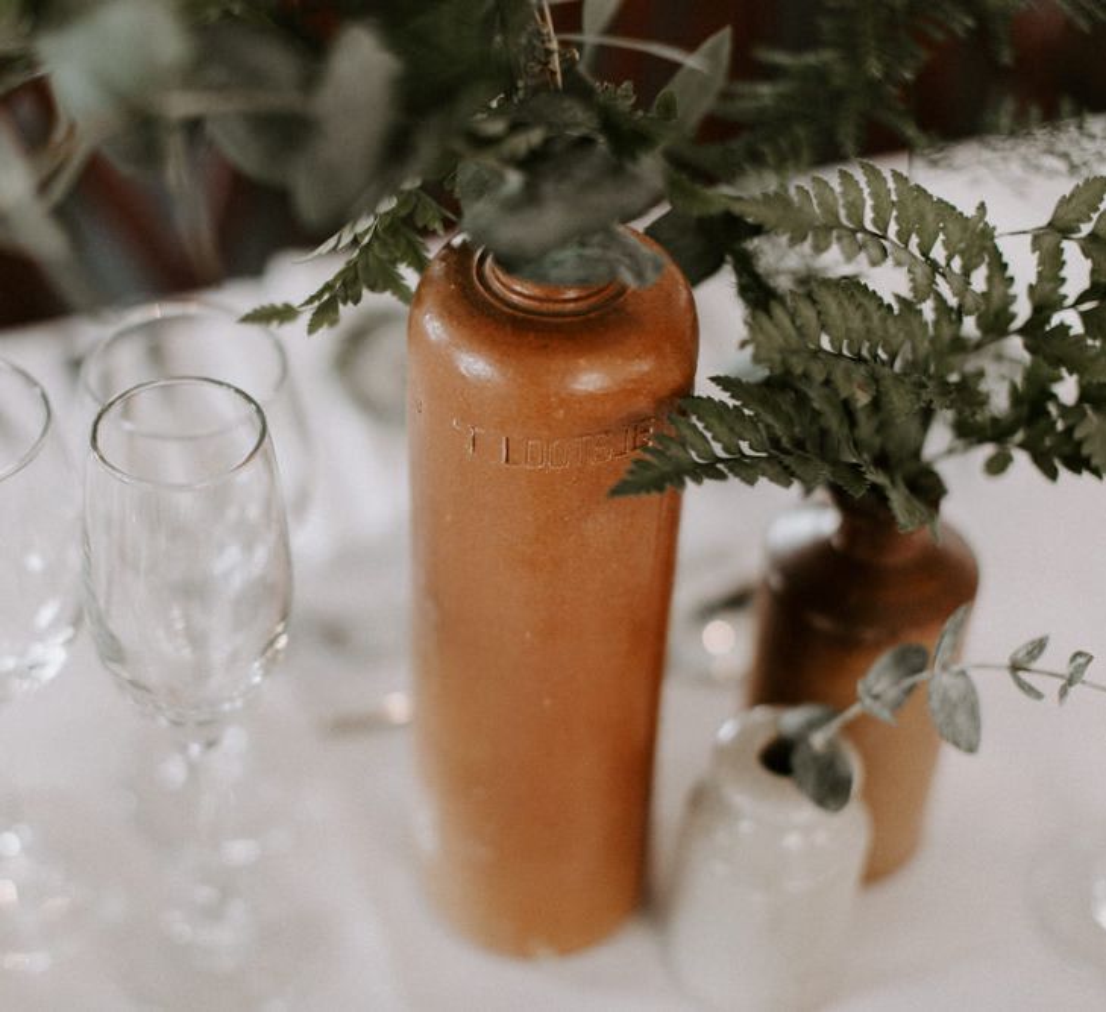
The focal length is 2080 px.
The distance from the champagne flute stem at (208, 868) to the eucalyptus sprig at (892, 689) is 28 cm.
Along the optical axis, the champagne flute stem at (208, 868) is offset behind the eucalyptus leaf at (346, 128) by 29 cm.
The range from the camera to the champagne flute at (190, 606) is 68 cm.
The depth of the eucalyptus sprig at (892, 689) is 63 cm.
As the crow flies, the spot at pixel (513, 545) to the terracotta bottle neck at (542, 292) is 8 cm.
